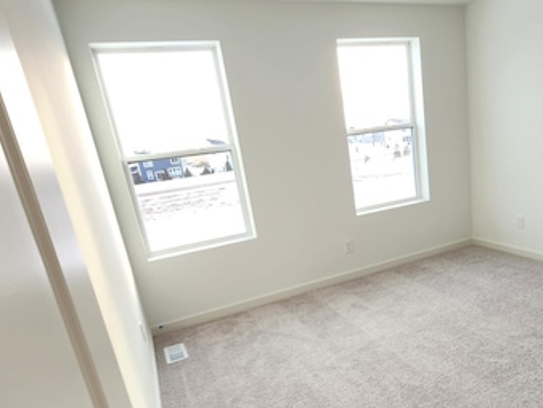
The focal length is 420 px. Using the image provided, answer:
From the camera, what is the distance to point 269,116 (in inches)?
136

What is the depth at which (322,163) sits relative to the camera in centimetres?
364

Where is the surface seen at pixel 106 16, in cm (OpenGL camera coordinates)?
(-97, 113, -313)

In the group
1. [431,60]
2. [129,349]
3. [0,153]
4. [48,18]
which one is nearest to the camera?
[0,153]

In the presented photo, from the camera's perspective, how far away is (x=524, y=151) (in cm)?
345

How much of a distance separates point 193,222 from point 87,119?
0.98 meters

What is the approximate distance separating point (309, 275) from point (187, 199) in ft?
3.86

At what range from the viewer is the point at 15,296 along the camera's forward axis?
383mm

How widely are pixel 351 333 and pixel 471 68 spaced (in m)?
2.82

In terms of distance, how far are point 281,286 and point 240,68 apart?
1.74m

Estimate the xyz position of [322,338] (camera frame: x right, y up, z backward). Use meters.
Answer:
(0.36, -0.93, -2.80)

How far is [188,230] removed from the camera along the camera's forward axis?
11.7ft

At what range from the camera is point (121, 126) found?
10.9 ft

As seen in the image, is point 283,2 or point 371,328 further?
point 283,2

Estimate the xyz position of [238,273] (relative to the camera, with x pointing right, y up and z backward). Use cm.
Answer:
(-24, -59, -353)

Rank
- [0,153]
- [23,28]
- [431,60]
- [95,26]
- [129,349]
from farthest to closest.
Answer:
[431,60]
[95,26]
[129,349]
[23,28]
[0,153]

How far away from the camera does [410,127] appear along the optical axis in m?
4.00

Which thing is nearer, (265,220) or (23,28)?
(23,28)

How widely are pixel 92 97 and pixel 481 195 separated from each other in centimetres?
339

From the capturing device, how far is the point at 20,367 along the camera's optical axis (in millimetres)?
353

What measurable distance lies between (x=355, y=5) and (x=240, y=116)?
1336 millimetres

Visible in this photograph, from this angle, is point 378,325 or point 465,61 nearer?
point 378,325

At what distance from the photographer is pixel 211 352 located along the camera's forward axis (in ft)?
9.52
